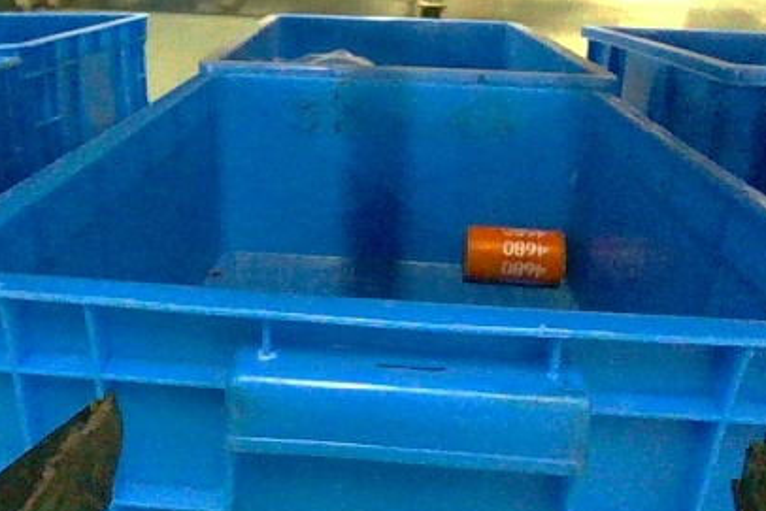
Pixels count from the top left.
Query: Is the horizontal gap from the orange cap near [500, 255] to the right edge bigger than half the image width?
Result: no
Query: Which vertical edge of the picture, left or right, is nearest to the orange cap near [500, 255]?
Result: right
